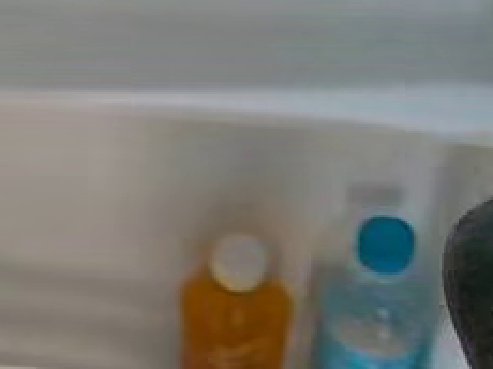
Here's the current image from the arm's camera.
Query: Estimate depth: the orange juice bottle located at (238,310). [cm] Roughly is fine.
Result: ~50 cm.
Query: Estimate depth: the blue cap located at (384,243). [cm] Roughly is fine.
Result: ~47 cm.
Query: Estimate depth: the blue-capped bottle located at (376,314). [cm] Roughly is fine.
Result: ~49 cm.
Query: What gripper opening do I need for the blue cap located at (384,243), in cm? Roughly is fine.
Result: ~3 cm.
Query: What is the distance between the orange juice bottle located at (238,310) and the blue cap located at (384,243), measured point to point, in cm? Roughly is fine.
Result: ~9 cm.
